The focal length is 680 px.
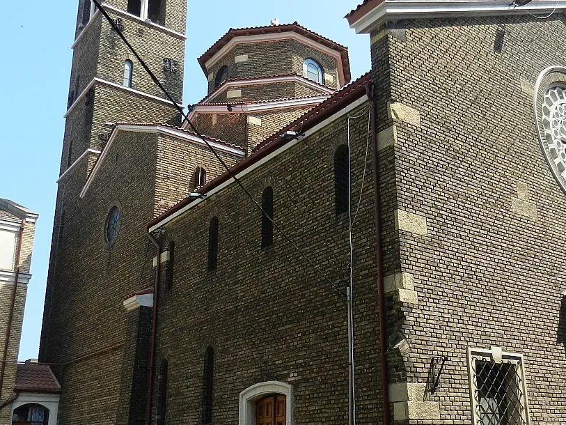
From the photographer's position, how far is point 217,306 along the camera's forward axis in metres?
14.6

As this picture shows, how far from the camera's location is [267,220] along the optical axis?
1384 cm

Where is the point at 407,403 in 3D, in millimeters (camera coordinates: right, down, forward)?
(1733, 2655, 9265)

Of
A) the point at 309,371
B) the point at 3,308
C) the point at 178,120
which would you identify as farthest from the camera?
the point at 178,120

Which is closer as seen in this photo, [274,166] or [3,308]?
[274,166]

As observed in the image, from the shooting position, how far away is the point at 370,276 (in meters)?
10.6

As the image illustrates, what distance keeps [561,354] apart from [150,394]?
367 inches

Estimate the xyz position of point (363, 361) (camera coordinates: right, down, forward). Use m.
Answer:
(1.23, 2.30, 10.31)

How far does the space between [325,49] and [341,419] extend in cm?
1787

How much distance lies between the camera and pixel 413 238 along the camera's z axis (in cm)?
1028

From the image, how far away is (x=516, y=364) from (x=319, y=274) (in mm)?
3657

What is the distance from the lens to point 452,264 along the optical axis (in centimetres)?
1065

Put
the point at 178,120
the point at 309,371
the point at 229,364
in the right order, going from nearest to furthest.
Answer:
the point at 309,371 → the point at 229,364 → the point at 178,120

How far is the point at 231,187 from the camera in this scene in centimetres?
1523

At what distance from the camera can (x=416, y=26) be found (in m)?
12.0

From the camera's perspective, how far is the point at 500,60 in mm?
13483

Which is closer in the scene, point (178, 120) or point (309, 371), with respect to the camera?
point (309, 371)

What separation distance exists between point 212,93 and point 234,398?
15.4m

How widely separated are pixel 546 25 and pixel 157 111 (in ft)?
59.2

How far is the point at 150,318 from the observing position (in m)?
17.1

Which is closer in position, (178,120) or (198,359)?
(198,359)

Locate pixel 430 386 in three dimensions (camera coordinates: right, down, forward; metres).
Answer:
(2.12, 2.50, 9.55)

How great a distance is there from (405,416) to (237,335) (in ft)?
16.8
